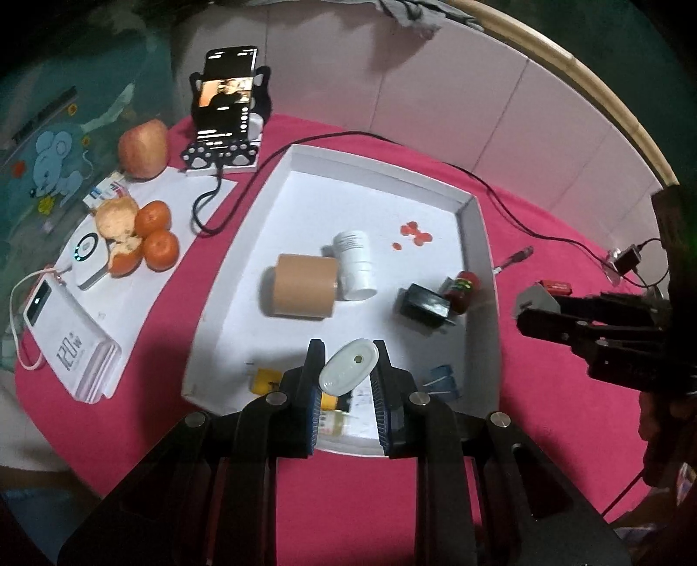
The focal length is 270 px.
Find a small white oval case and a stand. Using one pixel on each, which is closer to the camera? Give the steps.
Small white oval case: at (348, 365), depth ~ 9.2 cm
Stand: at (263, 93), depth ~ 29.7 cm
Comparison: 9.2 < 29.7
Closer to the camera: small white oval case
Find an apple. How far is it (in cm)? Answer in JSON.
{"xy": [144, 147], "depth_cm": 24.2}
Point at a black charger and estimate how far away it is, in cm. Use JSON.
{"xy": [424, 304], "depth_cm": 24.3}
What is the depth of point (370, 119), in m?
0.38
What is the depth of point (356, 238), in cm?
24.2
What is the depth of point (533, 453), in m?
0.05
